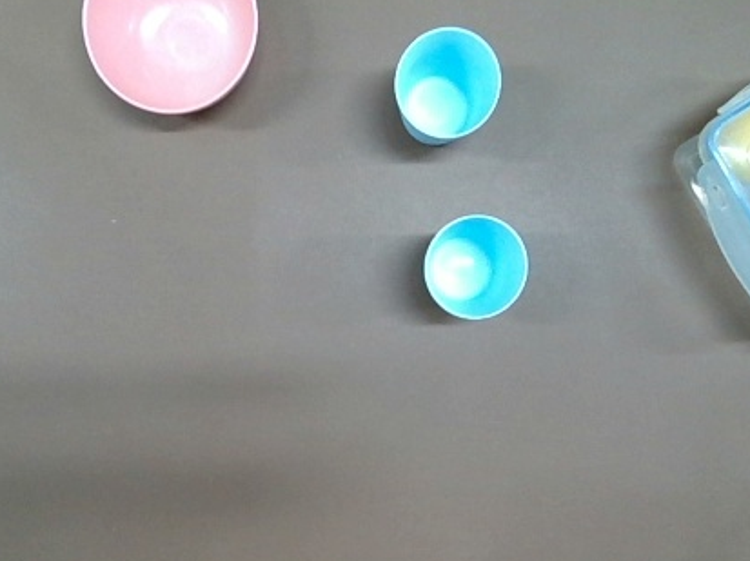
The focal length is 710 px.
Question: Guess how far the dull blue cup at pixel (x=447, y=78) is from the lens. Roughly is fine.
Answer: approximately 58 cm

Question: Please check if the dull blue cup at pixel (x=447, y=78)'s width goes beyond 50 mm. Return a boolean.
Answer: true

